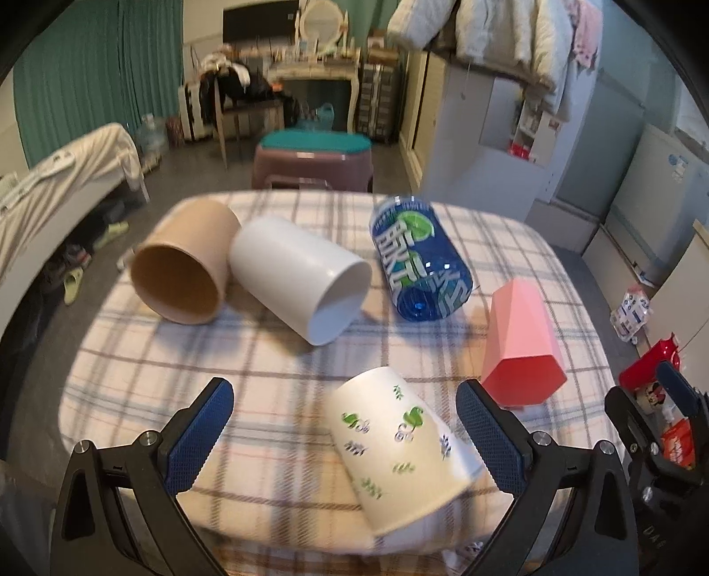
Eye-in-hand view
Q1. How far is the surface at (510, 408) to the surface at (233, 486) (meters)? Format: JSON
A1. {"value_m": 0.216}

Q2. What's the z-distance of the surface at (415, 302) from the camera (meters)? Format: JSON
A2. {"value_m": 0.210}

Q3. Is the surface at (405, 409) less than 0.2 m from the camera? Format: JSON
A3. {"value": true}

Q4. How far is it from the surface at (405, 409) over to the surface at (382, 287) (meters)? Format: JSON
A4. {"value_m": 0.149}

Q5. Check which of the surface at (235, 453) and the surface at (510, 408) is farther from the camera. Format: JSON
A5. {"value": "surface at (510, 408)"}

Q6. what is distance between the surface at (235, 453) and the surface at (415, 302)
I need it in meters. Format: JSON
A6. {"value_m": 0.174}

